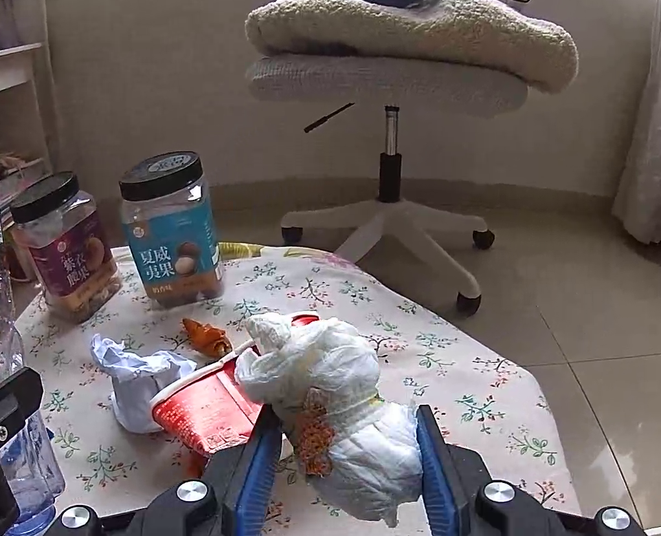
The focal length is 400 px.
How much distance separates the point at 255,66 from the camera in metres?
0.626

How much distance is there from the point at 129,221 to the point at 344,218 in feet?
2.171

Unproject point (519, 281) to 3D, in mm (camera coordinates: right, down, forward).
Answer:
(474, 24, 927)

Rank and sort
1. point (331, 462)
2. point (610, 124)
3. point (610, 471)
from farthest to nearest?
point (610, 124) → point (610, 471) → point (331, 462)

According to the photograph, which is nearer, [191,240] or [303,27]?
[191,240]

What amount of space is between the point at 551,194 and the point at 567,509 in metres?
1.321

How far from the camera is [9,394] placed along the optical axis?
0.107 m

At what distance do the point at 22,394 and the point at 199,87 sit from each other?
4.009 ft

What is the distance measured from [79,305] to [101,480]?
0.793ft

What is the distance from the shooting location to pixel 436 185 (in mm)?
1306

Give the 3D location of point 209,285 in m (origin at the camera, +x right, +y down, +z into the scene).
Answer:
(-0.137, 0.018, 0.440)

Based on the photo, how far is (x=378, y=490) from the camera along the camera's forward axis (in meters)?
0.089

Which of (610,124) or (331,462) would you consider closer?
(331,462)

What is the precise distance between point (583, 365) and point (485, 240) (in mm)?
477

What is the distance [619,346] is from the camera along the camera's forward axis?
71.5cm

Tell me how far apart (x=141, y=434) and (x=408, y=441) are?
0.918ft

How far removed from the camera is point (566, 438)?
54.1 cm

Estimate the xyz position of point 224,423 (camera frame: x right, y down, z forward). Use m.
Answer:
(-0.073, 0.102, 0.248)

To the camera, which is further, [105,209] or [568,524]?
[105,209]

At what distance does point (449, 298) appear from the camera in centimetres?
86.3

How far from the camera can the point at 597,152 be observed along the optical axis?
1.186 meters

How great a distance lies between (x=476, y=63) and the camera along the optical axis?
0.538 meters

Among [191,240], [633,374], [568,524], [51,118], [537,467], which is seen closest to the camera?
[568,524]
